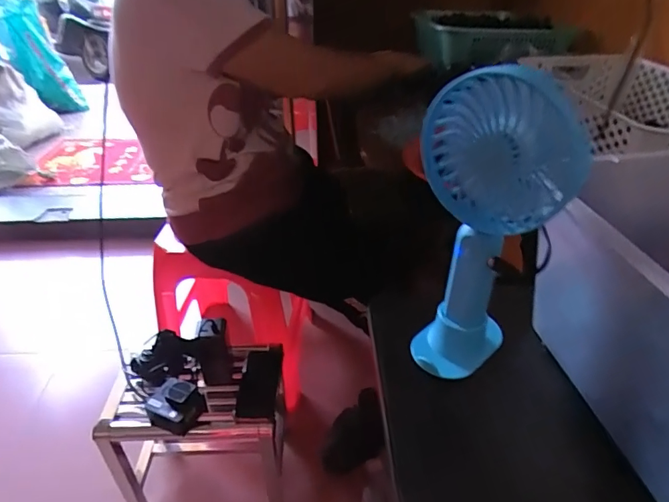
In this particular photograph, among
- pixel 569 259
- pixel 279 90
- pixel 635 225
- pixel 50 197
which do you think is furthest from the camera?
pixel 50 197

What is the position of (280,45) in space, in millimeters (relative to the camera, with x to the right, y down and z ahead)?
(-80, -305, 691)

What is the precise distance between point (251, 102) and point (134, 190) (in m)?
1.448

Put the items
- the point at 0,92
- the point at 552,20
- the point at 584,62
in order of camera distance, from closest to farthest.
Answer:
the point at 584,62 → the point at 552,20 → the point at 0,92

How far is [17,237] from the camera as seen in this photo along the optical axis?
71.29 inches

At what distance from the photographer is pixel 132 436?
806 mm

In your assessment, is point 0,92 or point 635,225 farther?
point 0,92

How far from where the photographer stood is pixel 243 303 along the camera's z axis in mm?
1586

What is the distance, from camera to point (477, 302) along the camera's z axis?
0.350 metres

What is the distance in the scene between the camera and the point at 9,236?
1.807m

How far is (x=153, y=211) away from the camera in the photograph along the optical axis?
198.9 centimetres

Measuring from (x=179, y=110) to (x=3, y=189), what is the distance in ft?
5.304

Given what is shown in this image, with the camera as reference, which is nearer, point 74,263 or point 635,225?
point 635,225

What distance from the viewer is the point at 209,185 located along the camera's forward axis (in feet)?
2.767

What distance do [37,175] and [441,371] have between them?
2312mm

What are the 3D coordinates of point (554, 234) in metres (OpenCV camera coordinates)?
(0.163, -0.012, 0.344)

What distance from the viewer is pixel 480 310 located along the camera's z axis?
35.3cm

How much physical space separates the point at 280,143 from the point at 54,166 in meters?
1.809

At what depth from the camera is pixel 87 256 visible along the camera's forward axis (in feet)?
6.016

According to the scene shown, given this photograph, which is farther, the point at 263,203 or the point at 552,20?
the point at 552,20

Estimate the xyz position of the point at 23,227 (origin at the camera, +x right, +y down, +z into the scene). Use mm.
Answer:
(-1199, -92, 1799)

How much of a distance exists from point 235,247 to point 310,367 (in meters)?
0.545

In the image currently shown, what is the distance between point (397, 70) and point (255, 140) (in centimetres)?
32.2
